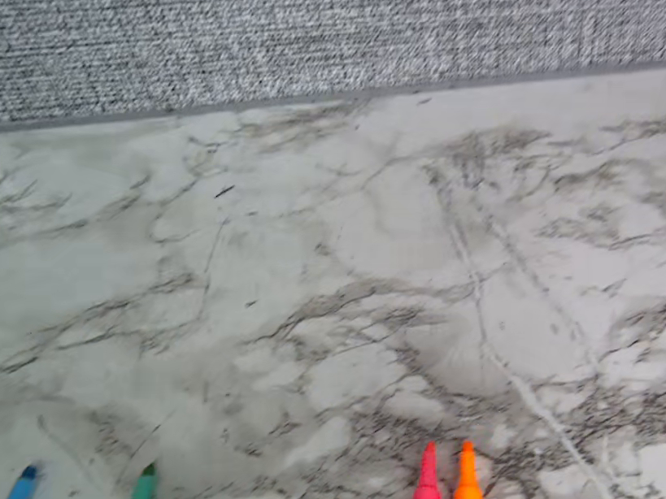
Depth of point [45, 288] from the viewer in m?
0.414 m.

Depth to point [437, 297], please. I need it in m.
0.351 m or so.

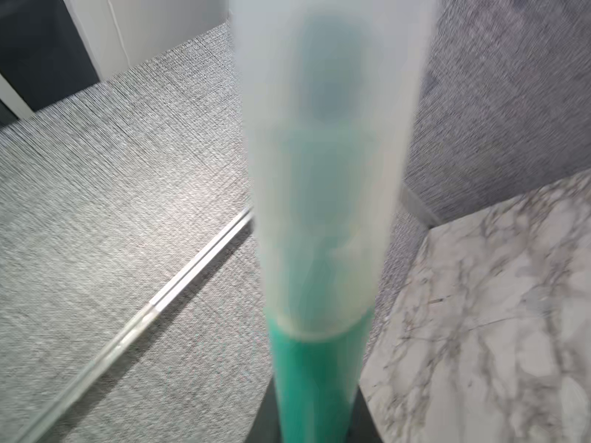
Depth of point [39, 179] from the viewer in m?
0.562 m.

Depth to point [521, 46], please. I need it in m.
0.469 m or so.

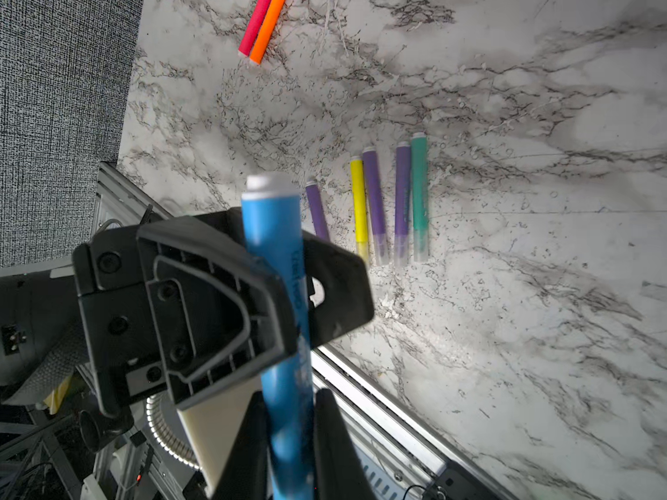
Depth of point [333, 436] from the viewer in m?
0.074 m.

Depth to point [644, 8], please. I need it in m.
0.266 m or so.

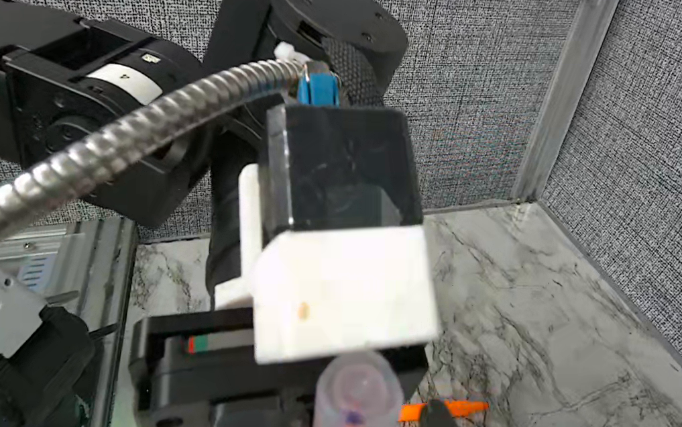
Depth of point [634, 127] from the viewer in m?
0.685 m.

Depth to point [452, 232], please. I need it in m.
0.765 m or so.

